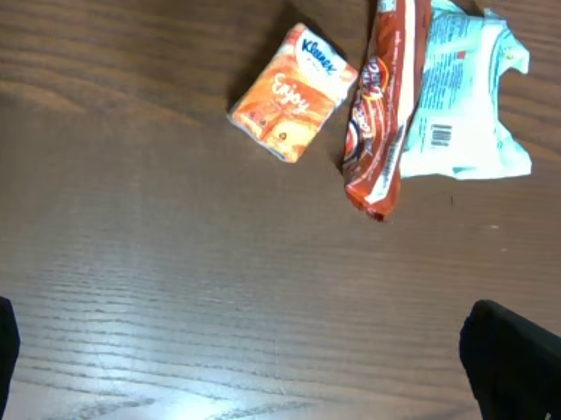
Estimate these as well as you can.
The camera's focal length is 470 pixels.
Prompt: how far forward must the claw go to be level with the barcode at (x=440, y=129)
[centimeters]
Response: 20.5 cm

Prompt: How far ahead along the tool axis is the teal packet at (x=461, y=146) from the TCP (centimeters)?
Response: 19.8 cm

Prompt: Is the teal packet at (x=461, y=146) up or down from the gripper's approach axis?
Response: down

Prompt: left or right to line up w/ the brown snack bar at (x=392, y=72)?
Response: right

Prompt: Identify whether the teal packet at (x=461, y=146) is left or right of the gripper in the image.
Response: right

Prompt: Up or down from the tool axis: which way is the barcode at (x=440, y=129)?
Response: down

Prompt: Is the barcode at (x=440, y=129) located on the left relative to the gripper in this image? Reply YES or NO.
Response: NO

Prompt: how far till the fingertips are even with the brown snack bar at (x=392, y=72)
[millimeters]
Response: 221 mm

